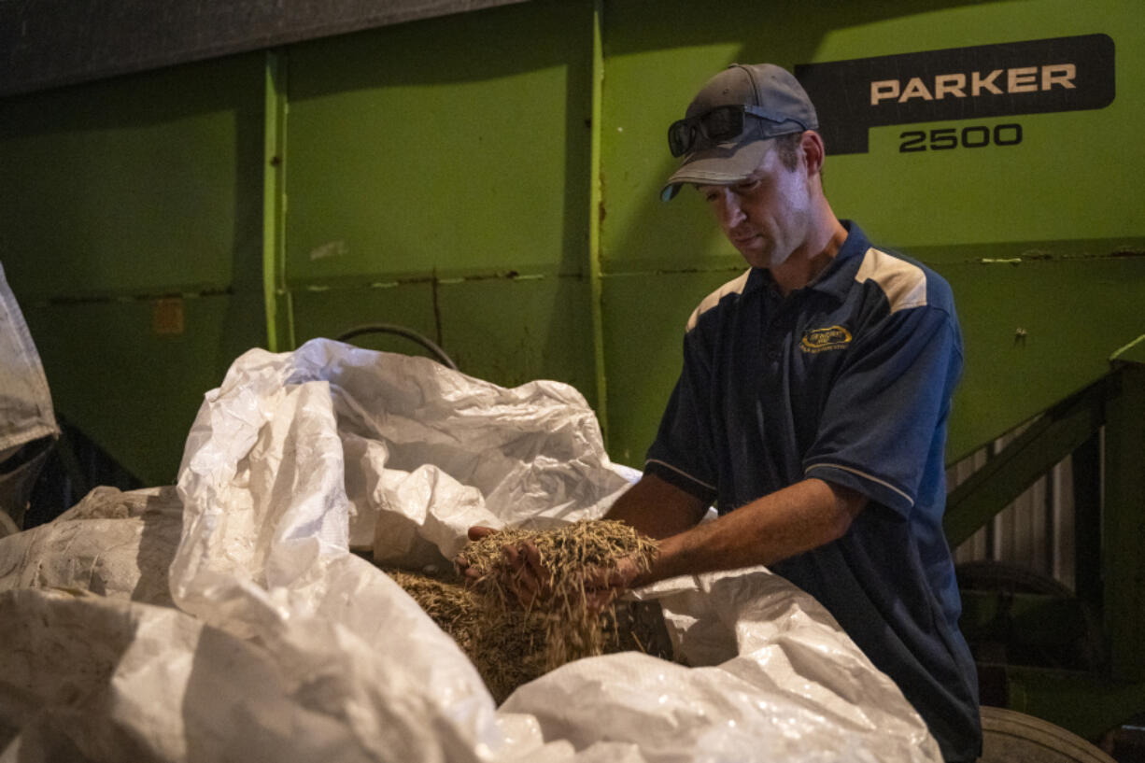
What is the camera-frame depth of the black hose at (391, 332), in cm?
224.4
